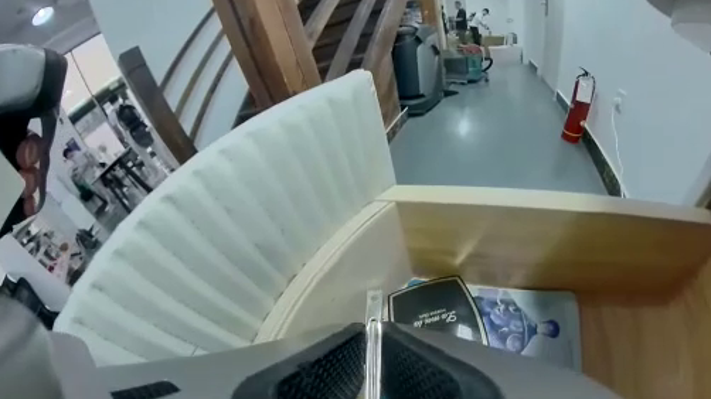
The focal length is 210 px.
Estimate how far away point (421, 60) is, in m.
1.473
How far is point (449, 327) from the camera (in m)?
0.140
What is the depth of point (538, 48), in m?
2.108
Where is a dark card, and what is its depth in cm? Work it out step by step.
Location: (435, 300)
Opposite edges: (392, 293), (478, 312)
Apparent size = sqrt((478 - 392)^2 + (312 - 293)^2) = 88 px
True size: about 6.8 cm
Depth = focal length * true size / apparent size = 210 * 6.8 / 88 = 16.2 cm
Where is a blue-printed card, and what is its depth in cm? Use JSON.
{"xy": [527, 321], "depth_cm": 13.8}
